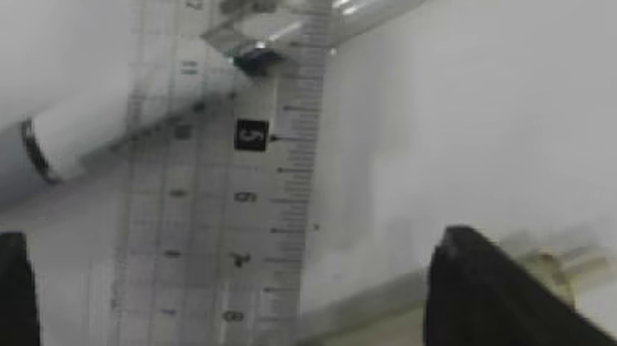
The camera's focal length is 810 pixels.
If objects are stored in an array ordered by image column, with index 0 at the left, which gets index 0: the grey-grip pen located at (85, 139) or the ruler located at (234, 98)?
the grey-grip pen
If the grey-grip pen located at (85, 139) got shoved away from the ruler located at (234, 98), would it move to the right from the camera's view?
no
